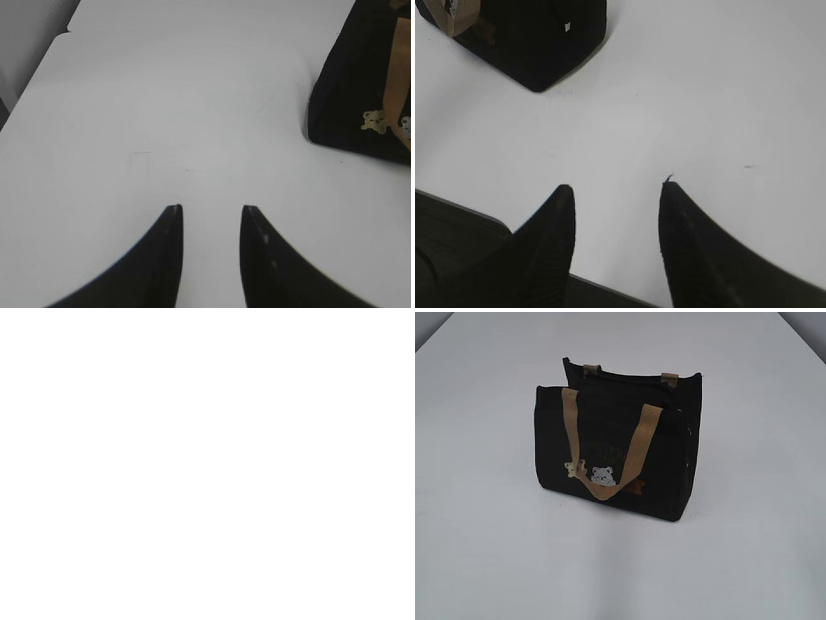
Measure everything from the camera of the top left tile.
depth to the spot at (56, 151) (metres) = 0.392
the spot at (333, 121) camera range (metres) = 0.393
the spot at (102, 152) z-depth (metres) = 0.391
lens-to-spot at (349, 281) distance (metres) = 0.297
more distant: the spot at (84, 130) or the spot at (265, 209) = spot at (84, 130)
the spot at (347, 194) camera distance (metres) = 0.355
